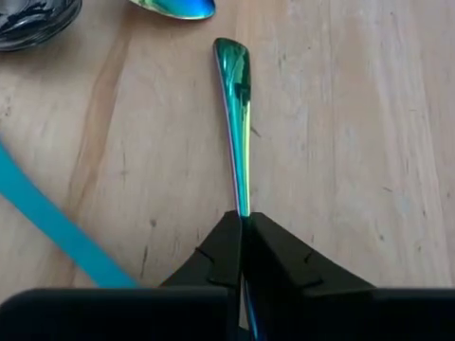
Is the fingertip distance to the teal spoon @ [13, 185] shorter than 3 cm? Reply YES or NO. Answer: NO
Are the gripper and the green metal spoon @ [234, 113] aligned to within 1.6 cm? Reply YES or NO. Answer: NO
